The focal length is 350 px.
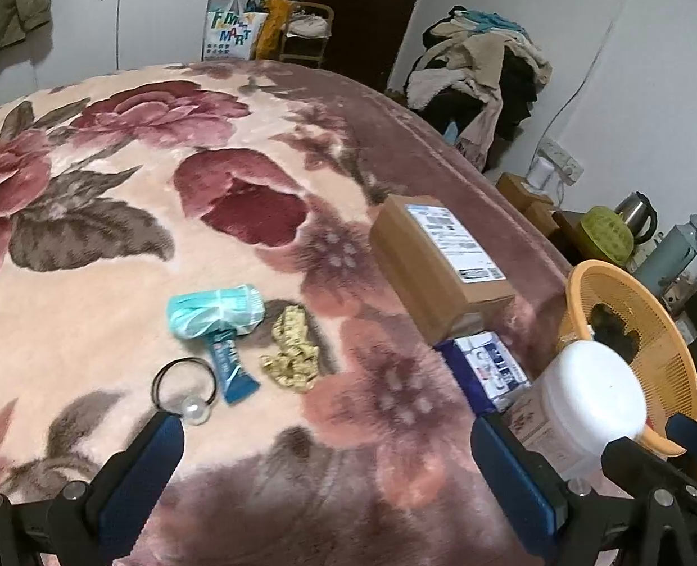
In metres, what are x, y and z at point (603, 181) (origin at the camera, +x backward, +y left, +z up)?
(-1.225, -1.164, 0.498)

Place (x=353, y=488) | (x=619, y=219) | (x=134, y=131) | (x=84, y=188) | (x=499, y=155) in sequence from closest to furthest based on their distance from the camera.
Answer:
(x=353, y=488)
(x=84, y=188)
(x=134, y=131)
(x=619, y=219)
(x=499, y=155)

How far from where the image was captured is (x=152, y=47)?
1058mm

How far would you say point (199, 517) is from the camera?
197 mm

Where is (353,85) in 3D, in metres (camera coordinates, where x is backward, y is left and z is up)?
(-0.875, -0.021, 0.564)

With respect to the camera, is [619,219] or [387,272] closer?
[387,272]

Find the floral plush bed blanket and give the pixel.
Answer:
(51,258)

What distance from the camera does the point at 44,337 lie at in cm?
24.9

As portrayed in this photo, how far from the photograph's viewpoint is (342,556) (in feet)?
0.66

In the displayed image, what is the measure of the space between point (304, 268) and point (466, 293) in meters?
0.17

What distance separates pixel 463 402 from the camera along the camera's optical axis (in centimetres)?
31.9

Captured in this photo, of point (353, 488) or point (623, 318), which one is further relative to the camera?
point (623, 318)

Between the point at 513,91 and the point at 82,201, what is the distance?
167.4cm

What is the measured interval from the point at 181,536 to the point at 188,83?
3.023ft

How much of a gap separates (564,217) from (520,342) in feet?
2.83

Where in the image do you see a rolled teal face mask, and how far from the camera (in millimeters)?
(215, 314), 278 millimeters

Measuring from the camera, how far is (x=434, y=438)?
0.28 metres

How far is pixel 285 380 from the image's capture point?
281mm

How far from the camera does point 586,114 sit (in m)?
1.21
